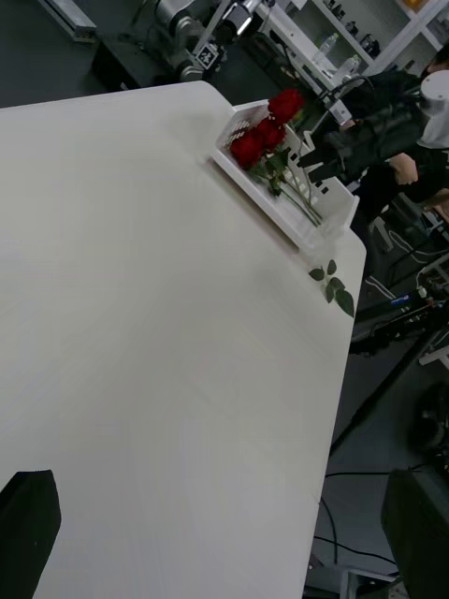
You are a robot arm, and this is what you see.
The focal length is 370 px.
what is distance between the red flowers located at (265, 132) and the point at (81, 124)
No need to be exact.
44 centimetres
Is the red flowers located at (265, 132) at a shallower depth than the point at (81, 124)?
No
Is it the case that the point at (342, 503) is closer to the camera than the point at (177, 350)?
No
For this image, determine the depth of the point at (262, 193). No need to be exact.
90 centimetres
